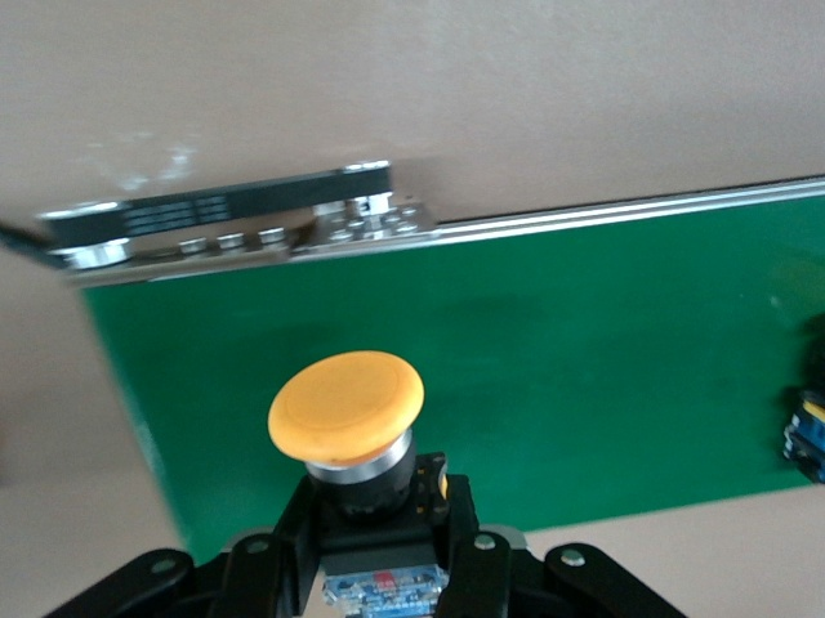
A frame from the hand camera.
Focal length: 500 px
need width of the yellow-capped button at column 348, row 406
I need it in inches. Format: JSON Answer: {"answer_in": 1.6}
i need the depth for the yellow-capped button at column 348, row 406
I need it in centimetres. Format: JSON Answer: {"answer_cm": 13.1}
